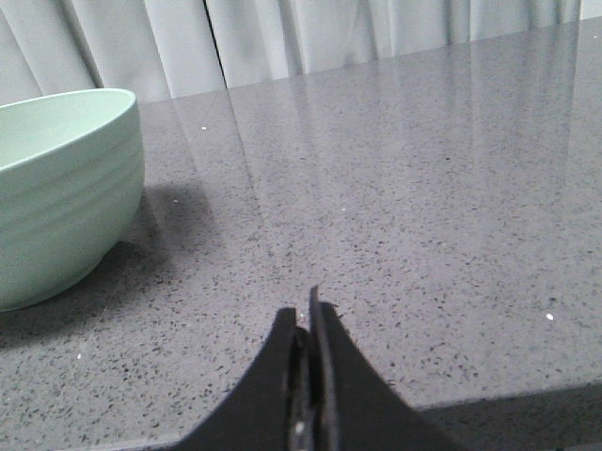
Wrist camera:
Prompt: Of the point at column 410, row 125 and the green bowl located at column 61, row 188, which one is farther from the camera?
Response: point at column 410, row 125

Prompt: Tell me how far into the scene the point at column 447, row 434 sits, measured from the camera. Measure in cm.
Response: 17.8

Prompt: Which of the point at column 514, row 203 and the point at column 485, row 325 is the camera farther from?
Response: point at column 514, row 203

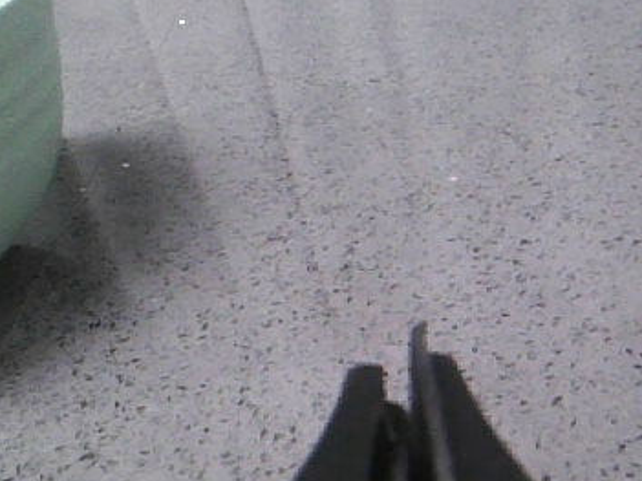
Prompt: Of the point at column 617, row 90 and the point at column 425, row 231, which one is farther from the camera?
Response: point at column 617, row 90

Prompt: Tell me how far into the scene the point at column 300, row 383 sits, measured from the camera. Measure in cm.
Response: 24.7

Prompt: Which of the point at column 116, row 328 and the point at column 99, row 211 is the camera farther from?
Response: point at column 99, row 211

